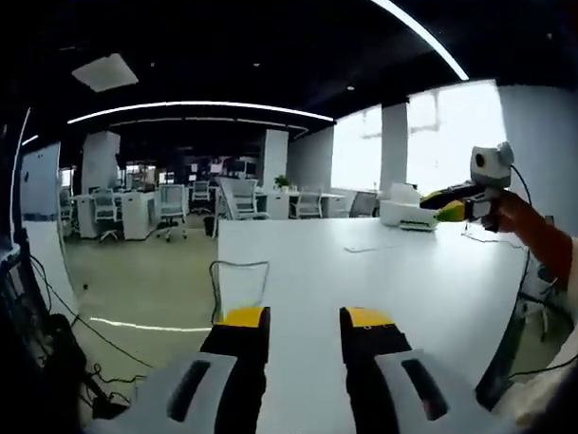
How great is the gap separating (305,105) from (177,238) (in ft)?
12.41

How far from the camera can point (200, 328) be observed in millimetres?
1151

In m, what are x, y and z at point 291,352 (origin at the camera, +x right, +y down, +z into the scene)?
(0.001, 0.196, 0.240)

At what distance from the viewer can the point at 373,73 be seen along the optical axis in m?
2.28

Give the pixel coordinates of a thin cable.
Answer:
(240, 265)

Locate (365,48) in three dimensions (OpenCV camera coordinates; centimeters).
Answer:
(93.6, -214.6, 171.9)

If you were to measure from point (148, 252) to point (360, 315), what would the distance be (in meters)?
3.08

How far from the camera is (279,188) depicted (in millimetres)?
3981

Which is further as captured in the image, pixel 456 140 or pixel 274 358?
pixel 456 140

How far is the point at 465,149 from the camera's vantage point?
1811mm

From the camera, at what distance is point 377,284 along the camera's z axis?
44.8cm

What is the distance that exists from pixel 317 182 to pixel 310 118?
184.9cm

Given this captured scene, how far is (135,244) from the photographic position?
2504 millimetres

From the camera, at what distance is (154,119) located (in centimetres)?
393.4

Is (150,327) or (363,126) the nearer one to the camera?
(150,327)

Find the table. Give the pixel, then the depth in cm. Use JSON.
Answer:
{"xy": [382, 273], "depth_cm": 51.8}

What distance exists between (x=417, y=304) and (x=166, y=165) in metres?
4.56

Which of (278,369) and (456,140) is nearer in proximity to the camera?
(278,369)

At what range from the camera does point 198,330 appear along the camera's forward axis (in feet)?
3.69
